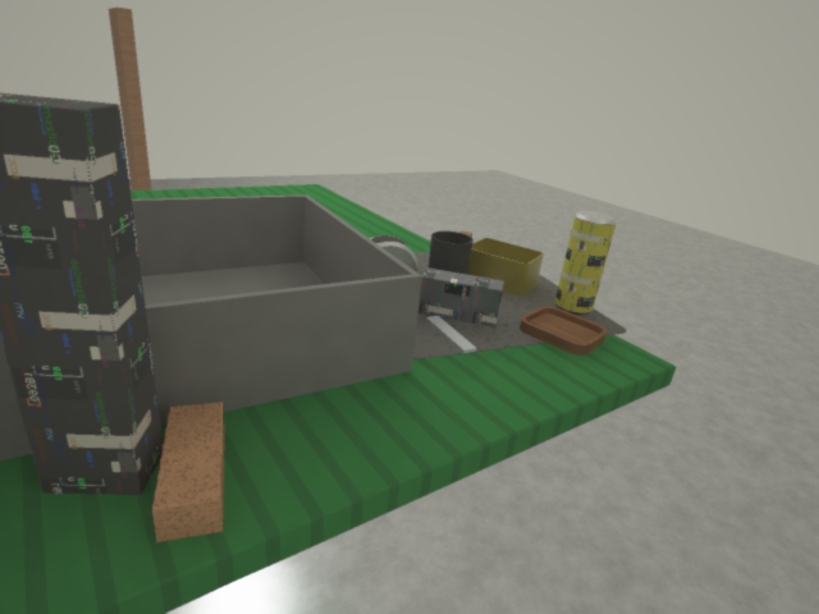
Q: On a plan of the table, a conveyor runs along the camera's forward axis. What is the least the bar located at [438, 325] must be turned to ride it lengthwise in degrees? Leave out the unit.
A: 30
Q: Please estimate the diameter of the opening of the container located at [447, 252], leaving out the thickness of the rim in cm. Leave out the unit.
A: 6
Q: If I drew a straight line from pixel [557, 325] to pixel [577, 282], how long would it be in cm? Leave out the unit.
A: 7
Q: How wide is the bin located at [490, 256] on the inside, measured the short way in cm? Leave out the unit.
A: 7
